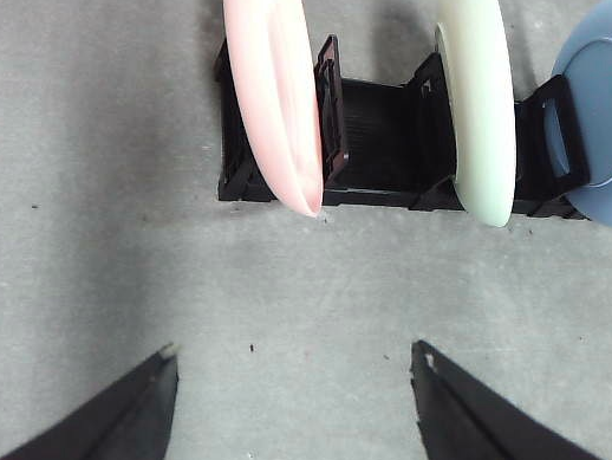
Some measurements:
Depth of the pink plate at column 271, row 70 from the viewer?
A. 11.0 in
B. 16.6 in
A
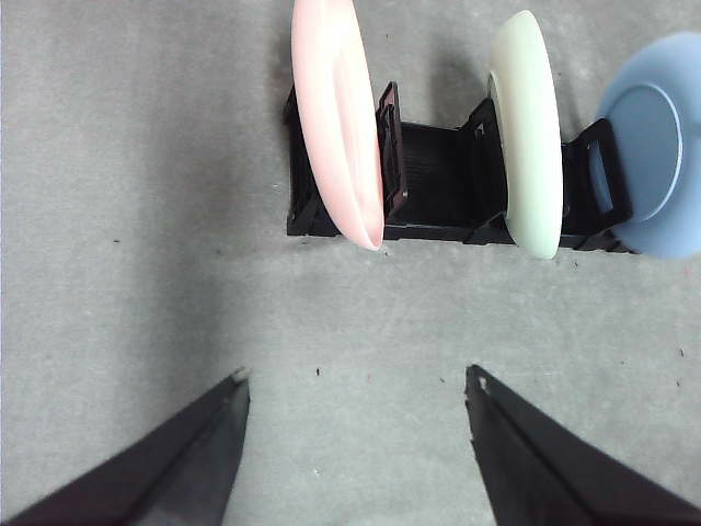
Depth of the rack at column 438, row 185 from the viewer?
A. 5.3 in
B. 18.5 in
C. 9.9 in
B
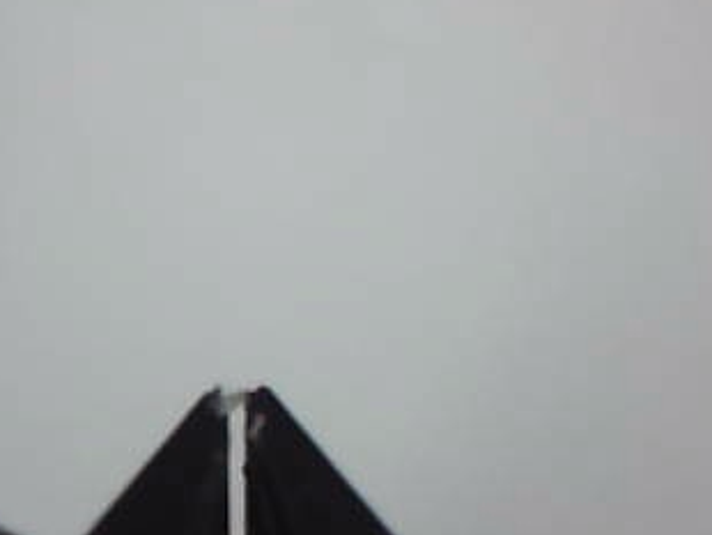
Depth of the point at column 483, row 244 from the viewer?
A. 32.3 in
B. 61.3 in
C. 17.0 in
A
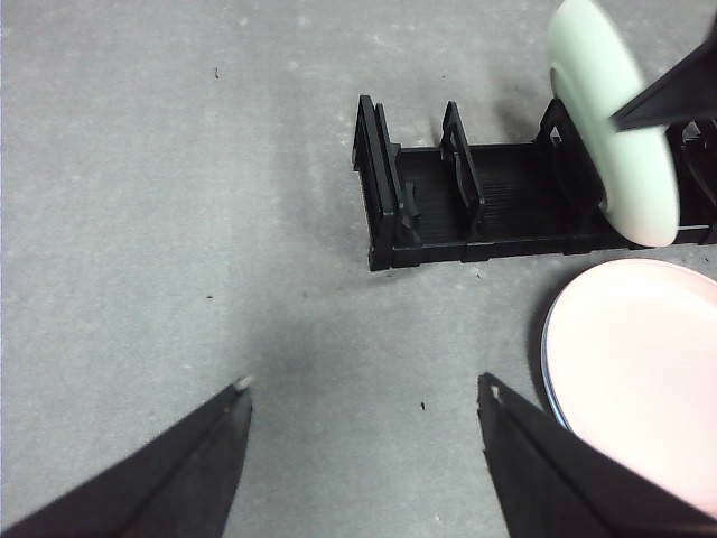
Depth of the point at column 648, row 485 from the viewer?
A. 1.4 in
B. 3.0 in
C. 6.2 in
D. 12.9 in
B
